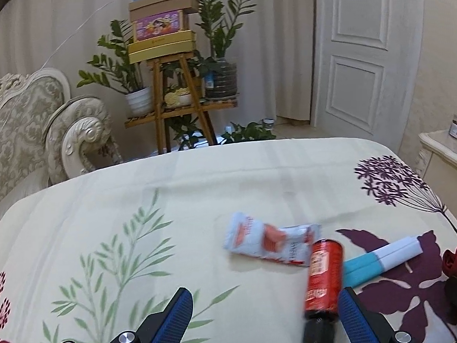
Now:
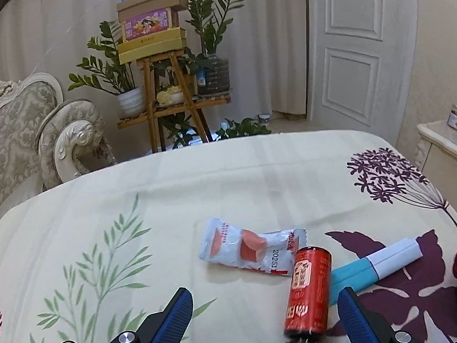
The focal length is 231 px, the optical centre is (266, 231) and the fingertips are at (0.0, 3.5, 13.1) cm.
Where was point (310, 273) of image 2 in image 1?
[327, 261]
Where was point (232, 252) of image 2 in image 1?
[255, 243]
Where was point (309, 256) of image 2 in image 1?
[325, 247]
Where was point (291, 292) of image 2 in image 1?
[310, 278]
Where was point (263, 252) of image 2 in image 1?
[283, 244]
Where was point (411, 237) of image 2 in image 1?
[412, 236]
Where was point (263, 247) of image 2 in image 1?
[284, 239]
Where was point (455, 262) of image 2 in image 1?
[444, 259]
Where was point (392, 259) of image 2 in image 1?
[395, 254]
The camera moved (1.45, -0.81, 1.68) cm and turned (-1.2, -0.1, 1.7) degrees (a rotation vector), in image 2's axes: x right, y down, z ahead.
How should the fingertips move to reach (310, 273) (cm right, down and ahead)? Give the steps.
Match in image 1: (327, 261)
Lens distortion: small
Without the rotation = (327, 261) rotated by (1.2, 0.1, -1.7) degrees = (328, 254)
Disparity in y = 254 - 273 = -19 px
Pixels from centre = 254 - 231 = 23 px
Depth = (focal length * move down - pixels from centre * move ahead) / disparity = (231 * (-0.81) - 23 * 1.68) / (-19) = (-187.11 - 38.64) / (-19) = -225.75 / (-19) = 11.9 cm
Right of the camera = (x - centre x) * depth / focal length = (310 - 266) * 11.9 / 231 = 2.3 cm
Down from the camera = (y - centre y) * depth / focal length = (273 - 231) * 11.9 / 231 = 2.2 cm
Offset = (right, down, depth) - fingertips = (2.3, 2.2, 11.9) - (0.0, 3.5, 13.1) = (2.3, -1.3, -1.2) cm
Between the fingers? maybe
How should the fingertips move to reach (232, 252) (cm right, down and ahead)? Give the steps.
Match in image 1: (255, 243)
Lens distortion: small
Without the rotation = (255, 243) rotated by (1.2, 0.1, -1.7) degrees = (256, 238)
Disparity in x = 256 - 232 = 24 px
Pixels from centre = 256 - 266 = -10 px
Depth = (focal length * move right - pixels from centre * move ahead) / disparity = (231 * 1.45 - (-10) * 1.68) / 24 = (334.95 - (-16.8)) / 24 = 351.75 / 24 = 14.7 cm
Right of the camera = (x - centre x) * depth / focal length = (232 - 266) * 14.7 / 231 = -2.2 cm
Down from the camera = (y - centre y) * depth / focal length = (252 - 231) * 14.7 / 231 = 1.3 cm
Offset = (right, down, depth) - fingertips = (-2.2, 1.3, 14.7) - (0.0, 3.5, 13.1) = (-2.2, -2.2, 1.6) cm
Between the fingers? no
